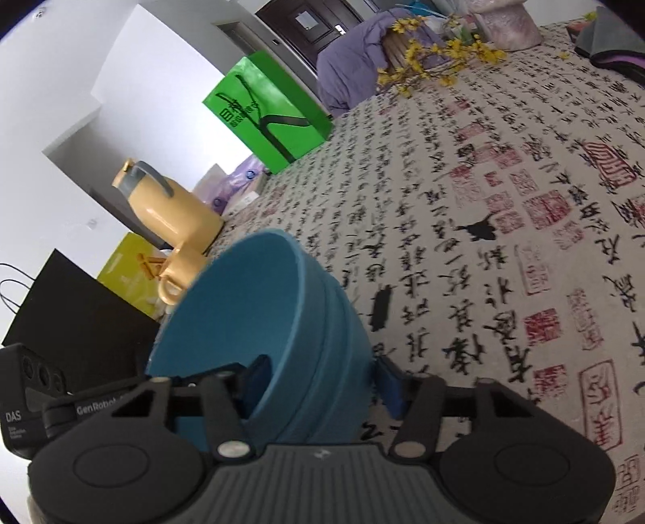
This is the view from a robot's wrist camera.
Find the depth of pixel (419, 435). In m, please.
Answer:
0.061 m.
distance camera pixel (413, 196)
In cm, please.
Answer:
29.9 cm.
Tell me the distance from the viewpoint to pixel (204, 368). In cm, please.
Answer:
19.7 cm.
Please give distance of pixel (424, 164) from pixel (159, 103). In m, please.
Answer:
3.469 m.
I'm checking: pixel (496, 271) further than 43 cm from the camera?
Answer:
No.
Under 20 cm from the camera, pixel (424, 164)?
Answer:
No.
